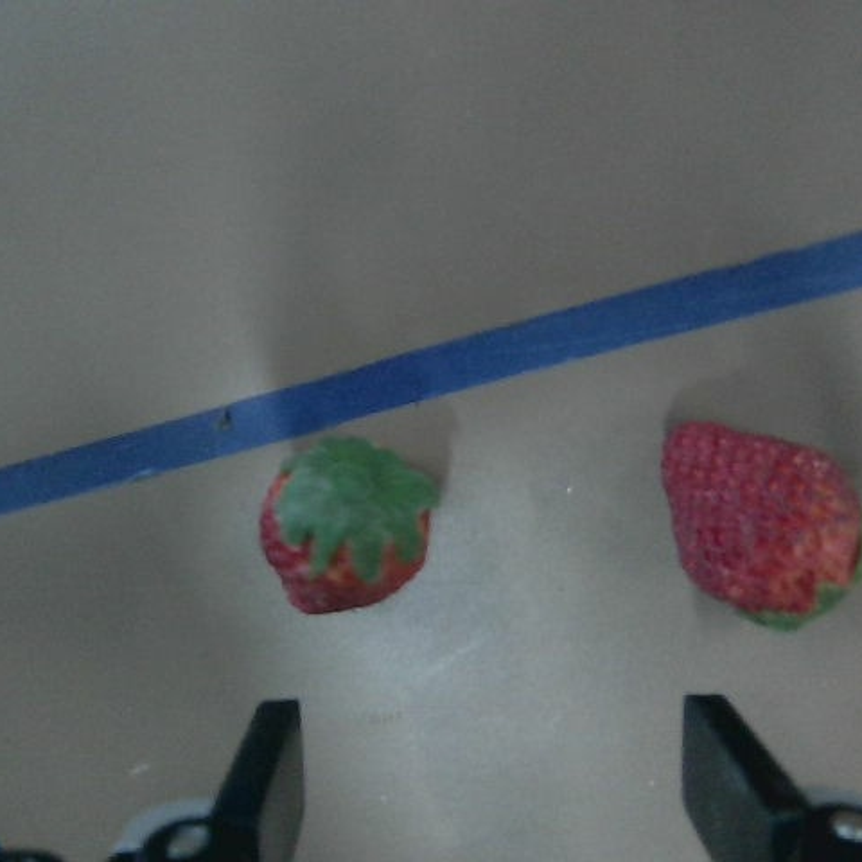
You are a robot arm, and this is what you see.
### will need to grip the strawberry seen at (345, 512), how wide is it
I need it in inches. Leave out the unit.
1.2

